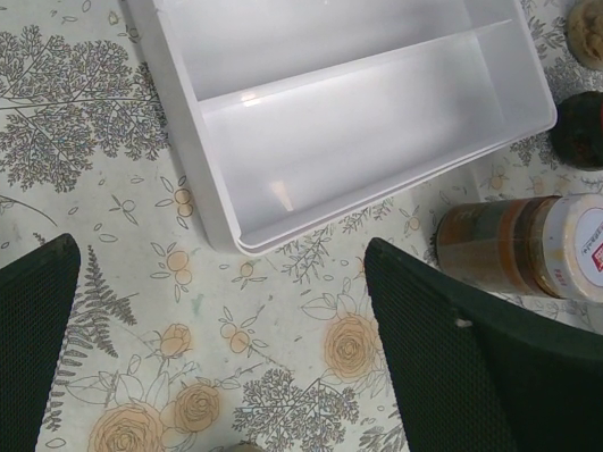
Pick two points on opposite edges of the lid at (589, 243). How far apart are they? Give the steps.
True size ≈ 5.8 cm
Opposite edges: (589, 194), (589, 300)
Apparent size = 300 - 194 = 106 px
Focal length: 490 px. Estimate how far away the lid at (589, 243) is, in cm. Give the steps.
Depth = focal length * true size / apparent size = 490 * 5.8 / 106 = 26.8 cm
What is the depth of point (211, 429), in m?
0.274
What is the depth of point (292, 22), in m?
0.320
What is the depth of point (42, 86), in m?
0.260
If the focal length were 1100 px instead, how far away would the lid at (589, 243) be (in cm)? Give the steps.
Depth = focal length * true size / apparent size = 1100 * 5.8 / 106 = 60.2 cm
